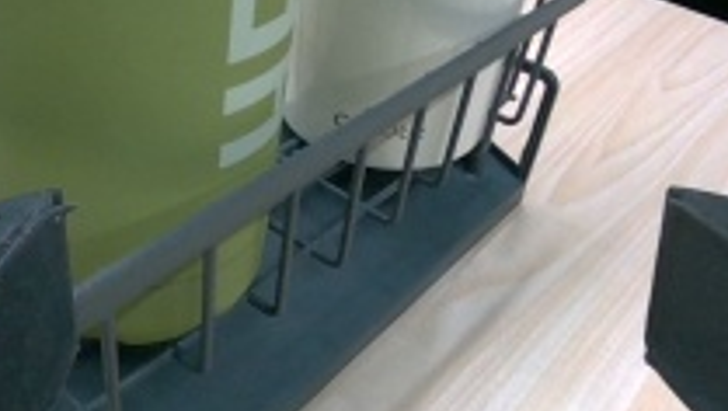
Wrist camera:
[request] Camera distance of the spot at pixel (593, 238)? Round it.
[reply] around 13 inches
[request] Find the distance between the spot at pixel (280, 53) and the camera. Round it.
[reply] around 6 inches
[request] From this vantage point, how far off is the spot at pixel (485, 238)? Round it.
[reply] around 12 inches
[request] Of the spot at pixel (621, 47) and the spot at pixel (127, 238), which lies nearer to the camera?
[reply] the spot at pixel (127, 238)
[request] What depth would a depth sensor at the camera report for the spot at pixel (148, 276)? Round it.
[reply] around 5 inches
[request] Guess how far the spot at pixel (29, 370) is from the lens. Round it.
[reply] around 3 inches
